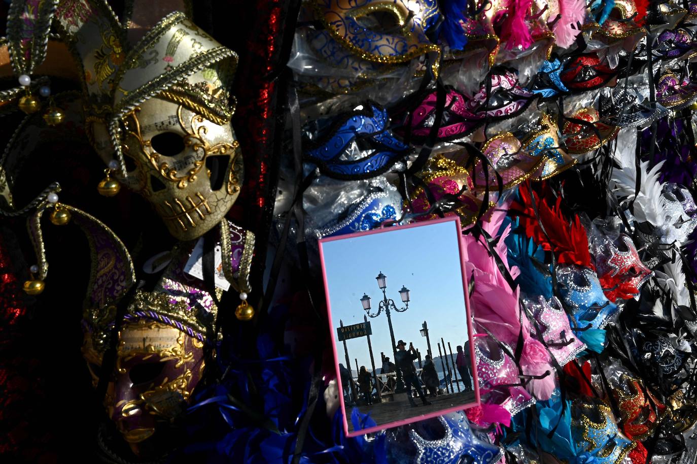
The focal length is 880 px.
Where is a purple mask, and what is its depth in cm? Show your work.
Pixel: (449, 119)
Edge pixels: (404, 122), (484, 114)
Apparent span = √((484 - 404)² + (122 - 114)²) = 80 px
Physical span ≈ 13.7 cm
Distance = focal length · physical span / apparent span = 880 · 13.7 / 80 = 150.7 cm
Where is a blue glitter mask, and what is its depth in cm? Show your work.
Pixel: (356, 145)
Edge pixels: (305, 159), (392, 135)
Apparent span = √((392 - 305)² + (159 - 135)²) = 90 px
Physical span ≈ 13.9 cm
Distance = focal length · physical span / apparent span = 880 · 13.9 / 90 = 135.9 cm
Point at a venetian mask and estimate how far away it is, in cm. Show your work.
Pixel: (161, 115)
Edge pixels: (88, 0), (217, 222)
Apparent span = √((217 - 88)² + (222 - 0)²) = 257 px
Physical span ≈ 33.7 cm
Distance = focal length · physical span / apparent span = 880 · 33.7 / 257 = 115.4 cm
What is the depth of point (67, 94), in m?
1.228
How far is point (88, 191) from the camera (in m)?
1.336
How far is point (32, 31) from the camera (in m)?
1.094
